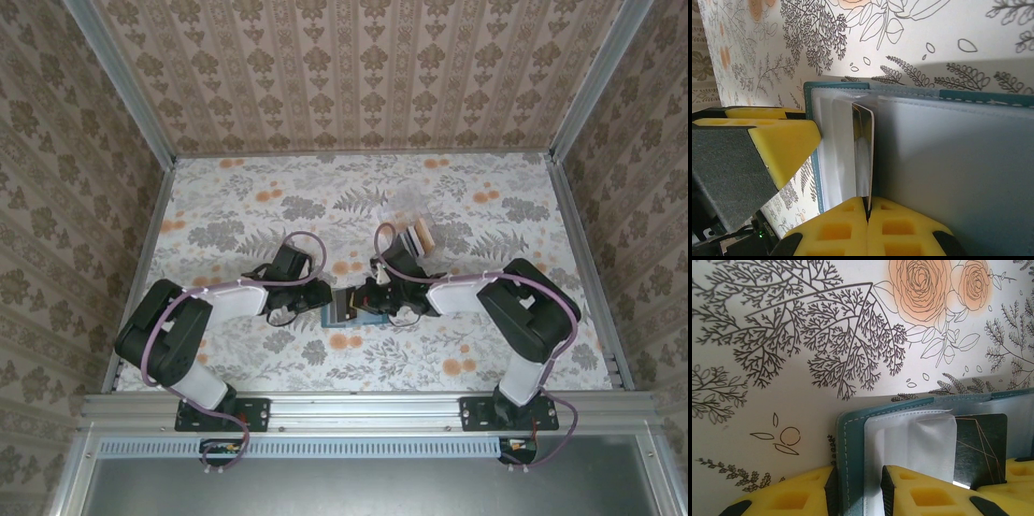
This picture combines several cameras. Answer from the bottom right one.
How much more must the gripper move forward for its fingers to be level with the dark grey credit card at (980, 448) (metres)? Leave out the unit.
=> 0.025
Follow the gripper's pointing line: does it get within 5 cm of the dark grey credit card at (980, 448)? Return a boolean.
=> false
